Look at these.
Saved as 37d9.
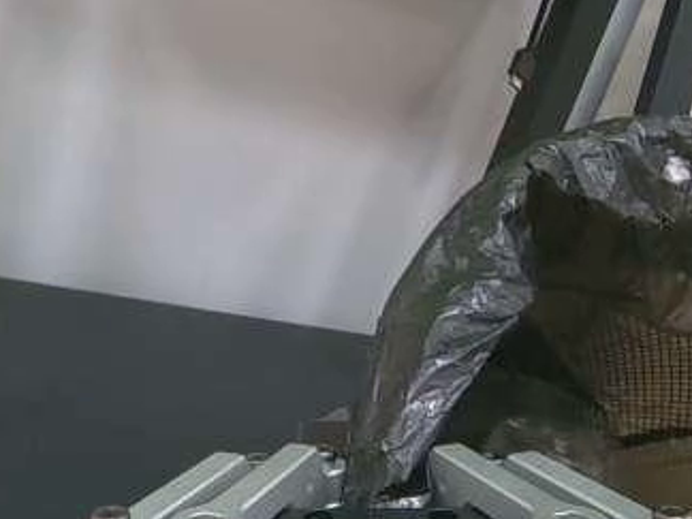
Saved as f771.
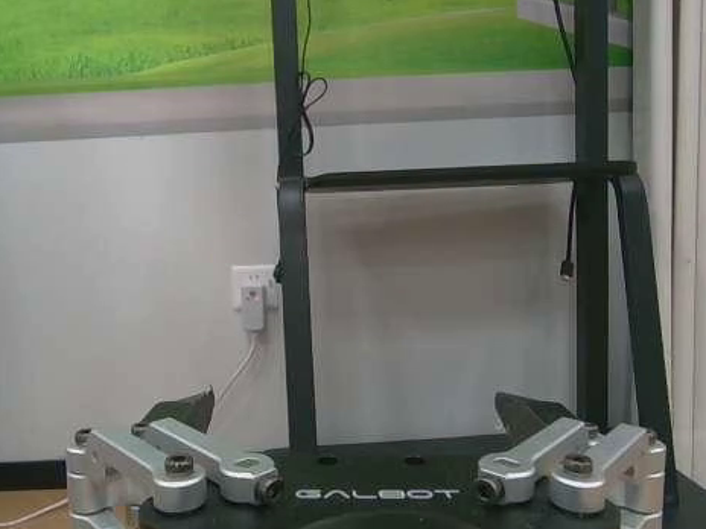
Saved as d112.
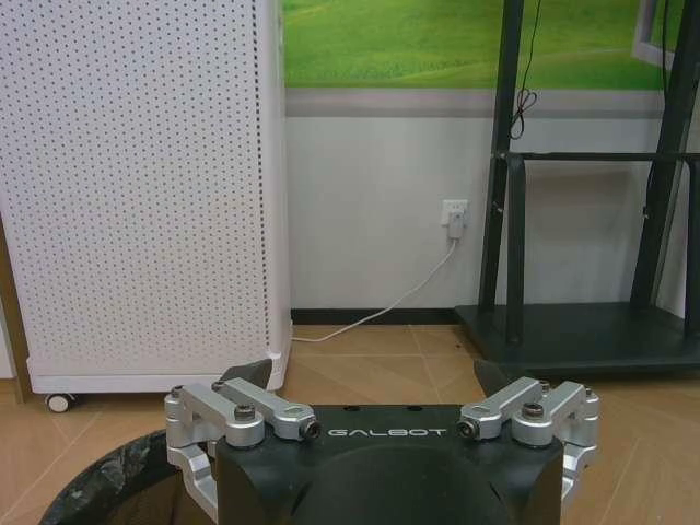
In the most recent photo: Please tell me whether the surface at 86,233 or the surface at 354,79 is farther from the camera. The surface at 354,79
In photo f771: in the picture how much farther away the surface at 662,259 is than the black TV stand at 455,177 19.7 cm
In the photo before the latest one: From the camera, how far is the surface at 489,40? 111.5 cm
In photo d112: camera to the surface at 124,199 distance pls 86.0 cm
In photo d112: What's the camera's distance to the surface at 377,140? 134.9 cm
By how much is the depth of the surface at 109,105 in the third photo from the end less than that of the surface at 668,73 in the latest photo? 55.5 cm
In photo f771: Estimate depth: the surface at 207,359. 115.3 cm
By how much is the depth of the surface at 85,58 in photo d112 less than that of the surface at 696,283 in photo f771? 23.2 cm
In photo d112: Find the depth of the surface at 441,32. 127.2 cm
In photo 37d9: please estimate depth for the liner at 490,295 19.4 cm
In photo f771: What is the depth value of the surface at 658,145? 101.1 cm
